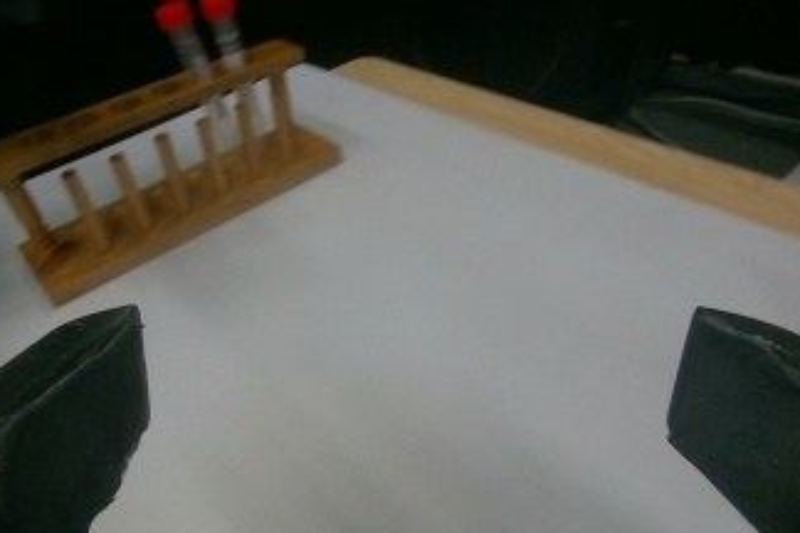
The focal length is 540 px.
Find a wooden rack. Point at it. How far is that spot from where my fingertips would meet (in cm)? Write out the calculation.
Where the fingertips would meet: pixel (394, 326), depth ≈ 11.2 cm
Wooden rack: pixel (77, 252), depth ≈ 35.9 cm
Forward = object depth - fingertip depth = 35.9 - 11.2 = 24.7 cm
Right of the fingertips ≈ -19.3 cm
Down from the fingertips ≈ -3.5 cm
Total distance = √(forward² + right² + down²) = √(24.7² + (-19.3)² + (-3.5)²) = 31.5 cm
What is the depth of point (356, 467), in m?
0.24
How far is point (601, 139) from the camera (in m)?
0.47
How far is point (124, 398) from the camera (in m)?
0.08
